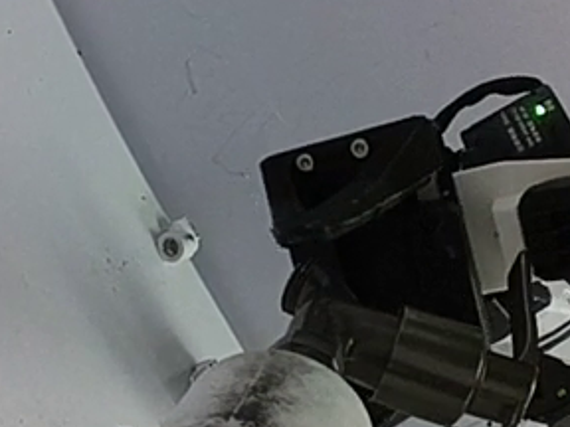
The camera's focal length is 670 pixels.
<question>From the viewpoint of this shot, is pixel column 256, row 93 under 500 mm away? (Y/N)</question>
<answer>N.</answer>
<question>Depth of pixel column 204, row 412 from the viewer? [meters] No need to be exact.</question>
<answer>Around 0.11 m.</answer>
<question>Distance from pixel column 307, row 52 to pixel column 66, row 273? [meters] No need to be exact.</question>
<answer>Around 0.38 m.</answer>
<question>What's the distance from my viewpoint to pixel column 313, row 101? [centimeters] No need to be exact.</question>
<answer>Around 81 cm.</answer>
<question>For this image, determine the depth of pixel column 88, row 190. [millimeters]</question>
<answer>Around 738 mm.</answer>
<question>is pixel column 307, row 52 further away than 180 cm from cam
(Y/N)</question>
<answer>N.</answer>
